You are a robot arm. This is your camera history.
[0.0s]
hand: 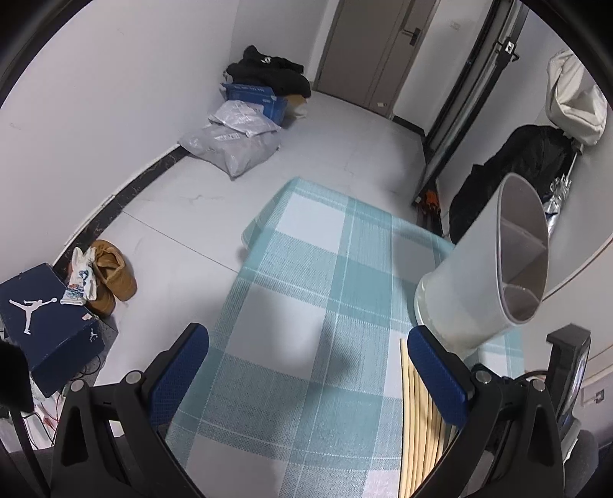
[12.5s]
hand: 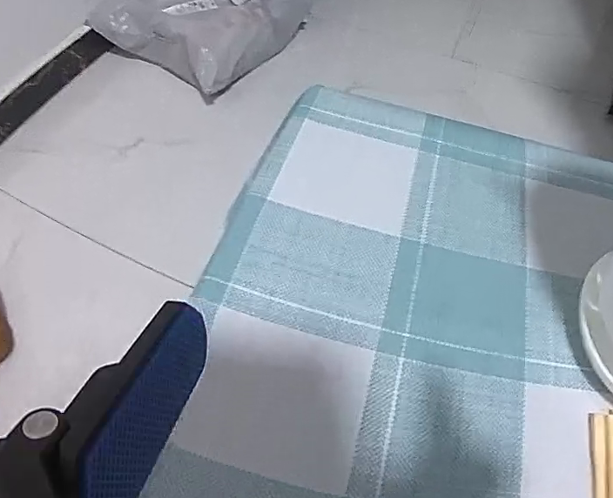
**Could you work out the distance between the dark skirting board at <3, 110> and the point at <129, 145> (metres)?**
0.274

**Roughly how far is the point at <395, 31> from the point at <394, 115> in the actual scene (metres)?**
0.990

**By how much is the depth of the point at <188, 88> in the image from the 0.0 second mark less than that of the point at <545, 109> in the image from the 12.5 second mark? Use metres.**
0.350

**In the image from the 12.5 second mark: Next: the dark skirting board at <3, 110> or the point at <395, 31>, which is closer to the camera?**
dark skirting board at <3, 110>

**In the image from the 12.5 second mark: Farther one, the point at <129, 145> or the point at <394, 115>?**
point at <129, 145>

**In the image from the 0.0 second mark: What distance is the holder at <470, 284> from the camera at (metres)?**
0.161

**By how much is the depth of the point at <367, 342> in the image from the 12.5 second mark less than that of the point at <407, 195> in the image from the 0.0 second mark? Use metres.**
0.930

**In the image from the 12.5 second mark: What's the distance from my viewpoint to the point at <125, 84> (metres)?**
1.035

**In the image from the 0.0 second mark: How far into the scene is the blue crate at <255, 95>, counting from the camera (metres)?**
0.942

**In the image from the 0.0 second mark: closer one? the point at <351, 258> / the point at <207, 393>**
point at <207, 393>

